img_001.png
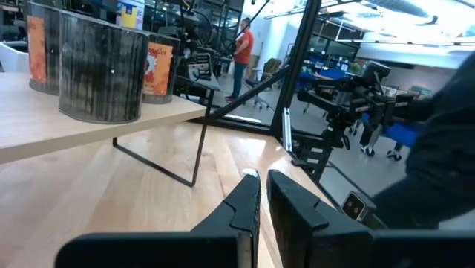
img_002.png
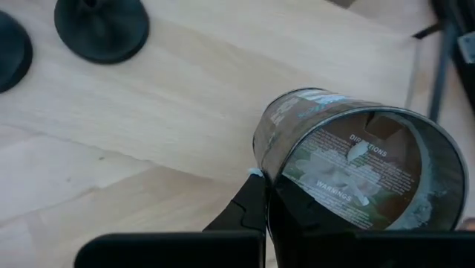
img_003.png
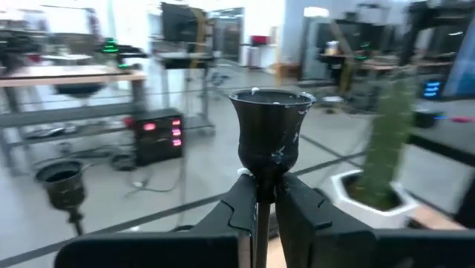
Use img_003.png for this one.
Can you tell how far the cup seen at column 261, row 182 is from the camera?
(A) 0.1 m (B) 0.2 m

(A) 0.1 m

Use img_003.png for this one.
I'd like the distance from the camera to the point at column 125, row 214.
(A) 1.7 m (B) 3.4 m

(A) 1.7 m

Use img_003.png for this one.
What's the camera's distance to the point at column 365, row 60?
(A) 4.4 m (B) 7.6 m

(A) 4.4 m

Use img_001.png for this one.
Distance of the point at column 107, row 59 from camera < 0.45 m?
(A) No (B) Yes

(B) Yes

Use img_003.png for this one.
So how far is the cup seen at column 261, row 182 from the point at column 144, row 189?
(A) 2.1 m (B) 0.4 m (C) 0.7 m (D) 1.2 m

(A) 2.1 m

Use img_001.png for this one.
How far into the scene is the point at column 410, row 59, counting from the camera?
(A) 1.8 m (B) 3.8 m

(B) 3.8 m

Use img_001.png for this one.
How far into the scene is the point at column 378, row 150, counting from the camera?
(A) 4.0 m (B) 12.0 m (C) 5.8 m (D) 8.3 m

(A) 4.0 m

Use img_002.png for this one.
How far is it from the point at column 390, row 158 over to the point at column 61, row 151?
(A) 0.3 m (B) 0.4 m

(B) 0.4 m

